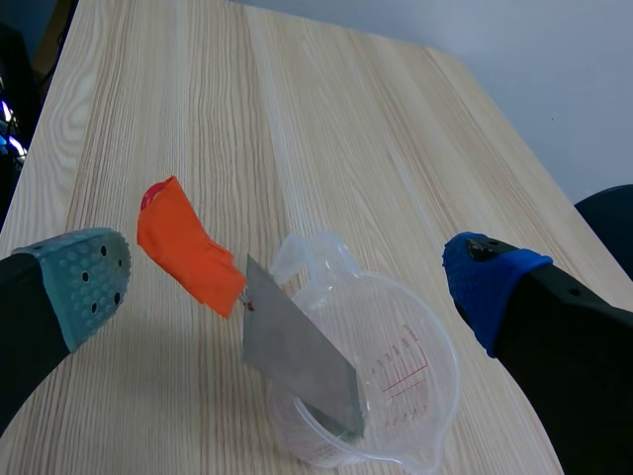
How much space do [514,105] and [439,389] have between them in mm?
667

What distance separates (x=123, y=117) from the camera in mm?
353

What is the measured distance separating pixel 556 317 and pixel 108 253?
0.340 feet

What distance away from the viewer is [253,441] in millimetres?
221

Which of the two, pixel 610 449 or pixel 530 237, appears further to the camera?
pixel 530 237

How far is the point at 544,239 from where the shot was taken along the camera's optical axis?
0.430m

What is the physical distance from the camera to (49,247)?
0.273ft

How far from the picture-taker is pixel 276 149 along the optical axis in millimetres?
389

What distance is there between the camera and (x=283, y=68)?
0.490 meters

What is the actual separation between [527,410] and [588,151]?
23.92 inches

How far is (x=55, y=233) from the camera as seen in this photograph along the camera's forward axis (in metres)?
0.265

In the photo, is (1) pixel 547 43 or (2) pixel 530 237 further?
(1) pixel 547 43

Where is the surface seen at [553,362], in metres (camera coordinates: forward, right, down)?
(0.076, 0.046, 0.025)

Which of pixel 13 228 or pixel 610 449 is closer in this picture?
pixel 610 449

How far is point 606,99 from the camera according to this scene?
0.643 metres

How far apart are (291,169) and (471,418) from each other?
0.258m

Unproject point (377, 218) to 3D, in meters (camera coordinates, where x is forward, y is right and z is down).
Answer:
(0.370, 0.052, -0.016)
